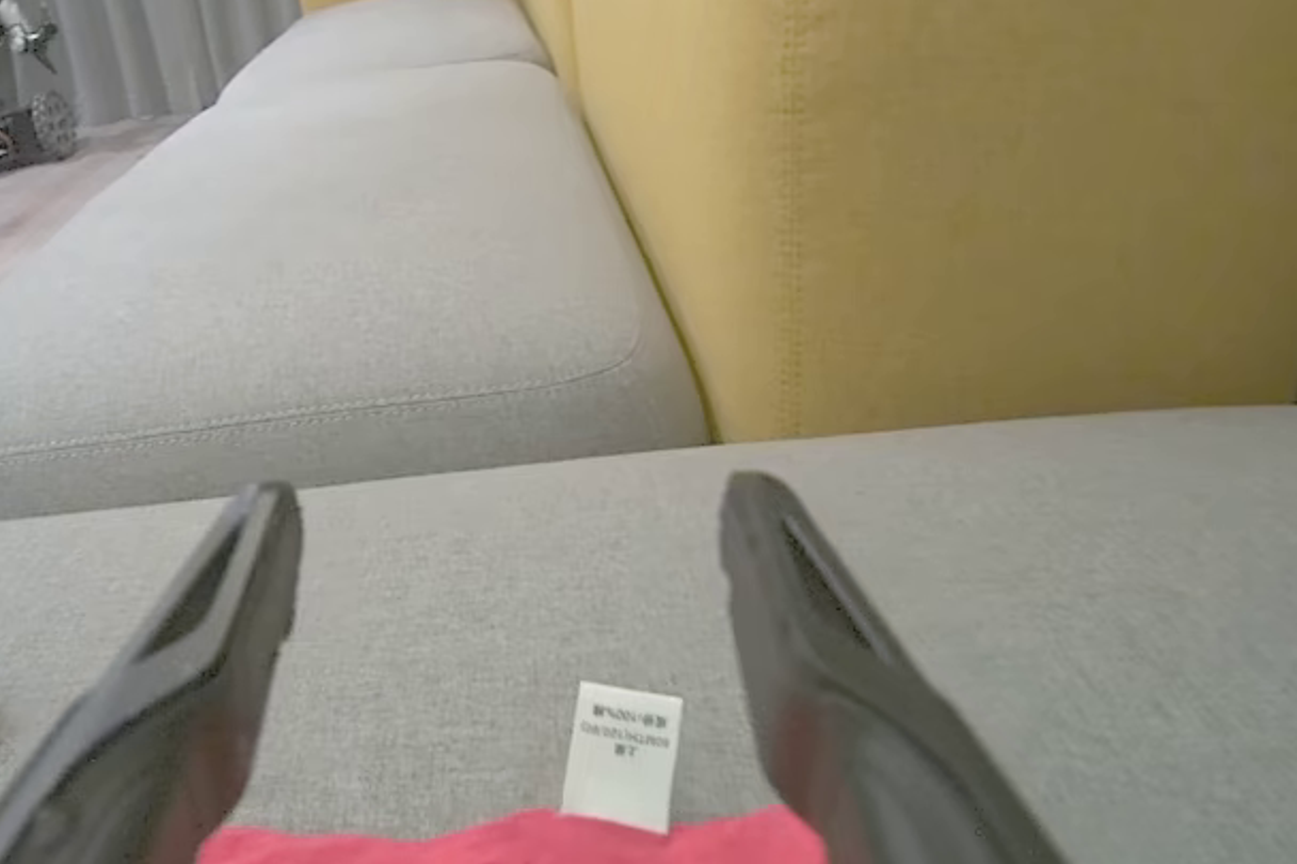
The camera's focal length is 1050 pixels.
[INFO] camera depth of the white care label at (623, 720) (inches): 10.0
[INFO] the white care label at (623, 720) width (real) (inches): 1.0
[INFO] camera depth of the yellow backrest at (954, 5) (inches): 18.1
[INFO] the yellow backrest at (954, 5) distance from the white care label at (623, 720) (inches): 14.6
